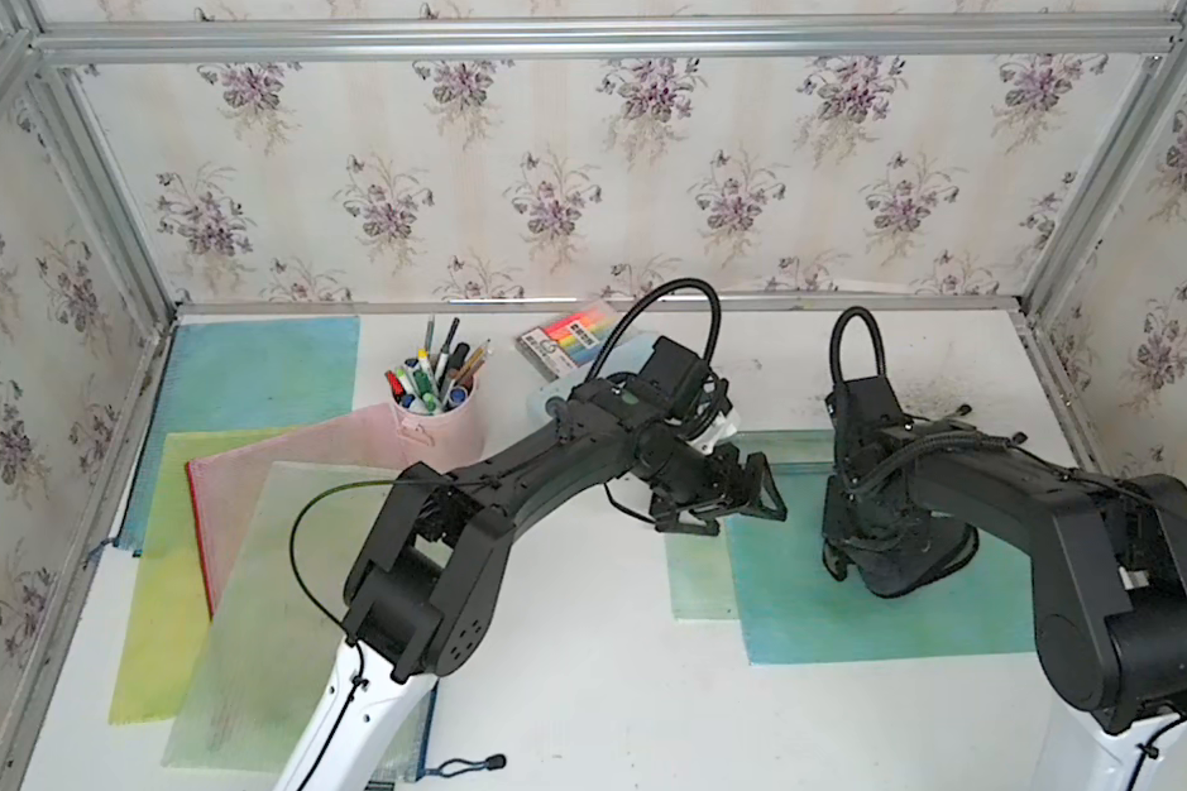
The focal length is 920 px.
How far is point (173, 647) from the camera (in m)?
0.92
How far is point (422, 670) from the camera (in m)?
0.64
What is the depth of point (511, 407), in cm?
112.5
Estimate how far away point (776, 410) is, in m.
1.13
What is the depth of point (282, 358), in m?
1.18
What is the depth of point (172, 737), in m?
0.86
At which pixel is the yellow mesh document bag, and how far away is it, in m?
(167, 622), 0.941 m
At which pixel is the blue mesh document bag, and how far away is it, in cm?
(218, 377), 116.0 cm
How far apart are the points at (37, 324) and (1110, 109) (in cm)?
122.7
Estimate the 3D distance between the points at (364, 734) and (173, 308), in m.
0.82
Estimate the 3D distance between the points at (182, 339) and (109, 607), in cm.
37.3
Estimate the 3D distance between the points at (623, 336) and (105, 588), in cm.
60.8
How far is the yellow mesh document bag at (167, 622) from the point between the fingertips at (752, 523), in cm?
61.2
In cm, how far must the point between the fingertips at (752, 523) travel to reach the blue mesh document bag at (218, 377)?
68.1
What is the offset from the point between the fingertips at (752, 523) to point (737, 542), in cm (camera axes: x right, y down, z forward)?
-1.1, 2.5, 3.0
